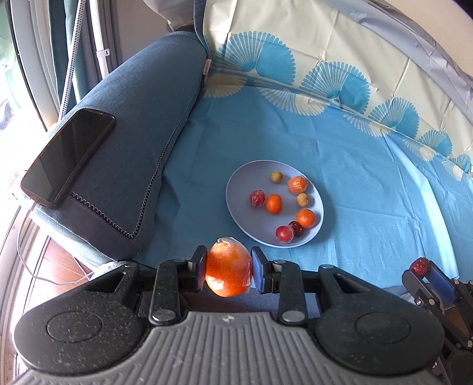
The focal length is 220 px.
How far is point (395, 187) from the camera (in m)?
0.520
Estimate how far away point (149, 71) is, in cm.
38.7
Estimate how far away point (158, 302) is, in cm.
6.6
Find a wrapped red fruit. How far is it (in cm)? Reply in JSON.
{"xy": [257, 197], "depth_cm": 40.2}
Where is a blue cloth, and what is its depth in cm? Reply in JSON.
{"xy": [369, 184], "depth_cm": 50.9}
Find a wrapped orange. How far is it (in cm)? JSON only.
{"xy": [228, 272], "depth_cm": 13.1}
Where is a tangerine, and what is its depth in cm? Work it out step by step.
Location: (274, 203)
Edge pixels: (273, 194), (273, 214)
Apparent size = 214 - 194 = 20 px
Real size ≈ 3.8 cm
Distance from the camera = focal length · real size / apparent size = 220 · 3.8 / 20 = 41.8 cm
